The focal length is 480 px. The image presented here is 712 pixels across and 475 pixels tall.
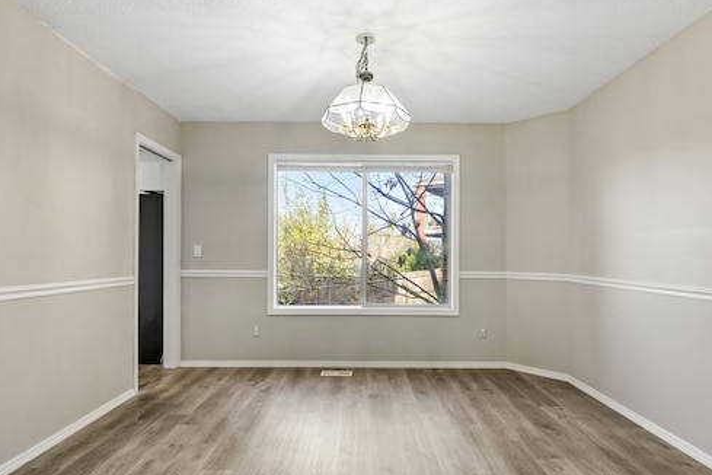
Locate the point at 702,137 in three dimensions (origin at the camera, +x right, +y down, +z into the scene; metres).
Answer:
(2.01, -0.57, 2.78)

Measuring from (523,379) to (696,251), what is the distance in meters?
2.13

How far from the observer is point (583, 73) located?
366 centimetres

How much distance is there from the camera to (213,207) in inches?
198

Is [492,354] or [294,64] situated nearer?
[294,64]

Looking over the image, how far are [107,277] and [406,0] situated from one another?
282 centimetres

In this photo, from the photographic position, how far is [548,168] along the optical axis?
4.68m

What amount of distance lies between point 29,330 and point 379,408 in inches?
91.4

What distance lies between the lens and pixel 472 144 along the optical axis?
5.04m

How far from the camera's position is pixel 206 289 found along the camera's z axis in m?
5.00

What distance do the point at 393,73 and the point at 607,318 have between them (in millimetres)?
2540

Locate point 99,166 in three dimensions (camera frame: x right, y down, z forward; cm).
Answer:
(-184, -50, 355)

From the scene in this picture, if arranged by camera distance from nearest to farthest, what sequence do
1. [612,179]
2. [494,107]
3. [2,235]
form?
[2,235] < [612,179] < [494,107]

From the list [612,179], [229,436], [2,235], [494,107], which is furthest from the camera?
[494,107]

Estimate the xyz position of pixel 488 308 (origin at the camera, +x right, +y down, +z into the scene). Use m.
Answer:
(1.38, 0.74, 4.96)

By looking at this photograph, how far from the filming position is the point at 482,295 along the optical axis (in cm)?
497

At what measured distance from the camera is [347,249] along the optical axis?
202 inches

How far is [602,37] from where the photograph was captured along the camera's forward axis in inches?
121

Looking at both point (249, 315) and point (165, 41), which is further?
point (249, 315)

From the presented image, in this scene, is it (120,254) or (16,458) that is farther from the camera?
(120,254)

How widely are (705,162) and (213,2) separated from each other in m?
2.91

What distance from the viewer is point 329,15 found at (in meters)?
2.83

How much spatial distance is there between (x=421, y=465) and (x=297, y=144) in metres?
3.44
